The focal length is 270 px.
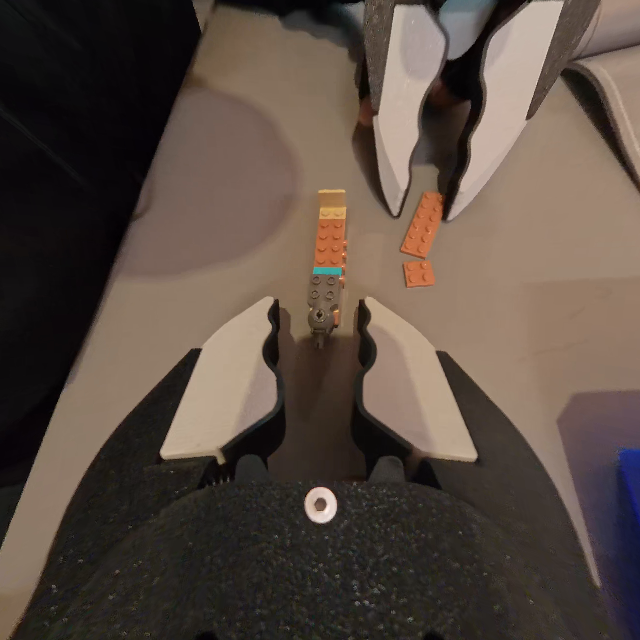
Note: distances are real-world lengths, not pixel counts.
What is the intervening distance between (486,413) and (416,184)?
166mm

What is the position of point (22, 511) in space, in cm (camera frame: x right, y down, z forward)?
(-16.6, 10.7, 15.0)

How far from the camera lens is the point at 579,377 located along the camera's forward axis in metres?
0.137

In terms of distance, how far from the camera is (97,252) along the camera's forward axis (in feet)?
0.612

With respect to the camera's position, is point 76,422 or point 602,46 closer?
point 76,422

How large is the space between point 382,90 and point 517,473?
172mm

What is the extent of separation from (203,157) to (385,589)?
0.272 meters

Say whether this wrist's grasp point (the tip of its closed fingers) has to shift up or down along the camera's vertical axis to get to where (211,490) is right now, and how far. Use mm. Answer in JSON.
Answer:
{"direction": "down", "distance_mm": 42}

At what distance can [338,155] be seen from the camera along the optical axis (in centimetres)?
20.3

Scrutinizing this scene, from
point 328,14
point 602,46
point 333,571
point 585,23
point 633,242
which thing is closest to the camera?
point 333,571

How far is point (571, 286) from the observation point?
0.151 meters

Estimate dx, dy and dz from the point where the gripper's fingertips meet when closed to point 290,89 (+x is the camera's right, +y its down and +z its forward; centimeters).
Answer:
(-2.5, -19.0, 8.8)

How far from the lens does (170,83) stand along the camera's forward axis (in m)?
0.240

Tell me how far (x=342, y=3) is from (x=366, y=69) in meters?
0.144

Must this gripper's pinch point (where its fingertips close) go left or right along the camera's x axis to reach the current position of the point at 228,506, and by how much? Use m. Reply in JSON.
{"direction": "left", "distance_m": 0.016}

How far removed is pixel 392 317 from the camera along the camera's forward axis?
0.365 feet

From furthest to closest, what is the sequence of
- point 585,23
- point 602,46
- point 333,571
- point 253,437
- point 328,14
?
point 328,14, point 602,46, point 585,23, point 253,437, point 333,571

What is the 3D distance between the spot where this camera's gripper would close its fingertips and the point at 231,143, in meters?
0.172

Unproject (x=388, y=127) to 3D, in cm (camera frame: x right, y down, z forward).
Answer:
(3.7, -10.4, 14.6)

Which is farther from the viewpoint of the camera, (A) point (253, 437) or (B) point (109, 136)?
(B) point (109, 136)

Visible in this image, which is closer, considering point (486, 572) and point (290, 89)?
point (486, 572)

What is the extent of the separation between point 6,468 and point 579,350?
1.117ft

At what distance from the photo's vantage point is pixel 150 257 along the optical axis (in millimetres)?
195

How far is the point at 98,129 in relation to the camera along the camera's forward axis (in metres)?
0.182

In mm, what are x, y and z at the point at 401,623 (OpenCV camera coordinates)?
(11, 42, 38)

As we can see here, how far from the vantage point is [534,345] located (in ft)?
0.472

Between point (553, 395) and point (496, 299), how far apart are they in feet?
0.182
